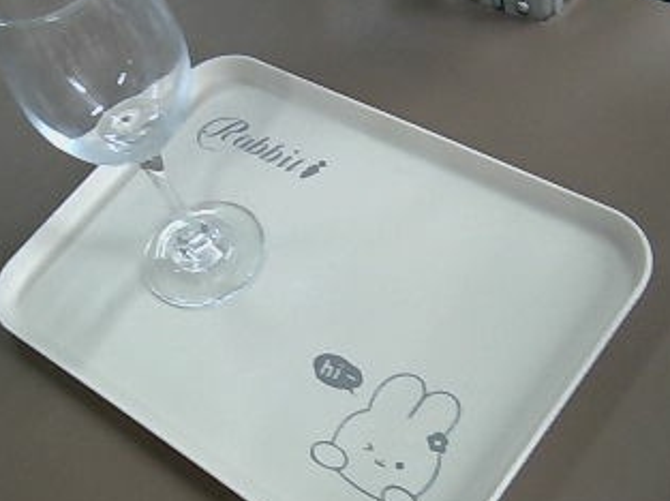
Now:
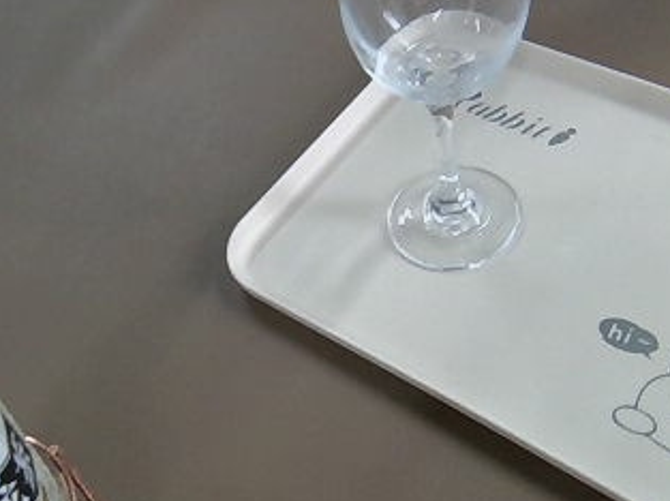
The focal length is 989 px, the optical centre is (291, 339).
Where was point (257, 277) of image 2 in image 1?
[22, 316]
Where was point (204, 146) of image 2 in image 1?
out of view
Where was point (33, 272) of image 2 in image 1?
out of view
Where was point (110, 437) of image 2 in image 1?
out of view
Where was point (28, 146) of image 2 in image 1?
out of view
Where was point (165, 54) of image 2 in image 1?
out of view
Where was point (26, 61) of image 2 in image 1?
out of view
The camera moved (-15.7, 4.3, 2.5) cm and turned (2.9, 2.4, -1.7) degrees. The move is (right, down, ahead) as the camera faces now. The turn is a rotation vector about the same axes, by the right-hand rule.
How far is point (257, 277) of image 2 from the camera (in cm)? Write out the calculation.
In image 1: (22, 316)
Lens distortion: small
Without the rotation = (22, 316) rotated by (-2.9, -2.4, 1.7) degrees = (-23, 357)
Disparity in x = -23 − 257 = -280 px
Pixels from centre = -23 − 291 = -314 px
Depth = (focal length × move right − pixels from centre × move ahead) ÷ disparity = (989 × (-15.7) − (-314) × 2.5) ÷ (-280) = (-15527.3 − (-785)) ÷ (-280) = -14742.3 ÷ (-280) = 52.7 cm
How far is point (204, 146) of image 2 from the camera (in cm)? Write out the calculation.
In image 1: out of view, so can't triangulate
Depth ≈ 59.0 cm
